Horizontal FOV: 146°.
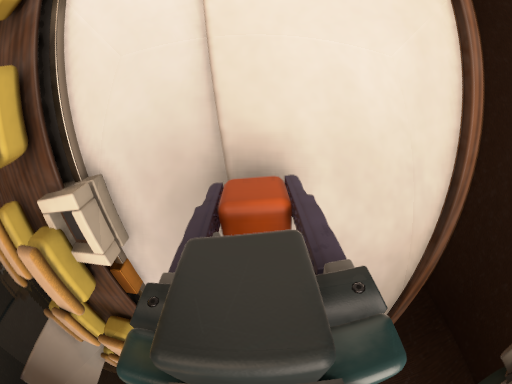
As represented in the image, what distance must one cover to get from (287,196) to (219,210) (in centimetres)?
4.6

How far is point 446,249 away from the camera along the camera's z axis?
5.185 ft

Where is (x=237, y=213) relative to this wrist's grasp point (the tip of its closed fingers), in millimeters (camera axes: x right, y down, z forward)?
(-10, 17, -43)

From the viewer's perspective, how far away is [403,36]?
11.9 cm

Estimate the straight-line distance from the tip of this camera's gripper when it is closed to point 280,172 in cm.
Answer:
3.4

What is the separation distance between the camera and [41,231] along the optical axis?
158 millimetres

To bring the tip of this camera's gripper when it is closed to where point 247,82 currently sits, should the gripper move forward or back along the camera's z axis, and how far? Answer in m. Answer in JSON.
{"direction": "back", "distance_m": 0.019}

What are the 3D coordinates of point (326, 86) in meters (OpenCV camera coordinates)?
(0.061, -0.091, 0.150)

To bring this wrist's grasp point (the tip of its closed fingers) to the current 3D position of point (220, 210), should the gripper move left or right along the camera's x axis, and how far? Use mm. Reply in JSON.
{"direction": "left", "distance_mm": 22}

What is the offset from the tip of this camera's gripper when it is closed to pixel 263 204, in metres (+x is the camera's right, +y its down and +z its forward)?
(0.006, 0.011, -0.043)

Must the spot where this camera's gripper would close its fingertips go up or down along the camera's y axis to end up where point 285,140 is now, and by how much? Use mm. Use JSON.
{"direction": "up", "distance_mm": 42}

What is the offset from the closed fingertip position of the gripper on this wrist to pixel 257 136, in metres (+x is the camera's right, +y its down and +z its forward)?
(0.003, -0.045, 0.002)

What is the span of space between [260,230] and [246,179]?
0.150 feet

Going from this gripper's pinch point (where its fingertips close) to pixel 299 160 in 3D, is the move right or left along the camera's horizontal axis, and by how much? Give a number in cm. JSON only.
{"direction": "right", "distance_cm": 4.2}

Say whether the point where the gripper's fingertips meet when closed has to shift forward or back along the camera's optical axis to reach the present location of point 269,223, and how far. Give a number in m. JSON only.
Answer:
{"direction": "back", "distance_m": 0.040}

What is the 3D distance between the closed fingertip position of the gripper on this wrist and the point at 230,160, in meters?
0.036

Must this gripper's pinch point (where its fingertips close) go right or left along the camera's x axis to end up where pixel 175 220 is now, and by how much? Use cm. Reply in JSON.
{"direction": "left", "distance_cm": 9.6}

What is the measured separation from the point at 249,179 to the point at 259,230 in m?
0.045

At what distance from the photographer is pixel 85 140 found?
0.177 meters

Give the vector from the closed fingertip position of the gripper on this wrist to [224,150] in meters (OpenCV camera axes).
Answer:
(-0.027, -0.034, 0.010)
